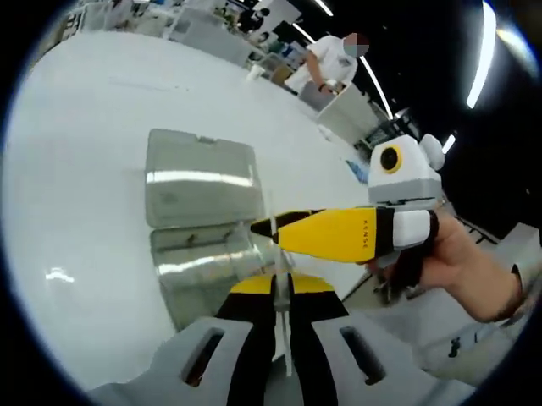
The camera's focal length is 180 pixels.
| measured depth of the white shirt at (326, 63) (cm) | 109.7 |
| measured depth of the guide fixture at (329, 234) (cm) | 7.6 |
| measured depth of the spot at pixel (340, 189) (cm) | 65.6 |
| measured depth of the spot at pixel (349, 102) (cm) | 103.2 |
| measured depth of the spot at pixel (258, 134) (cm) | 48.8 |
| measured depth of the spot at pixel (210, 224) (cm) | 19.0 |
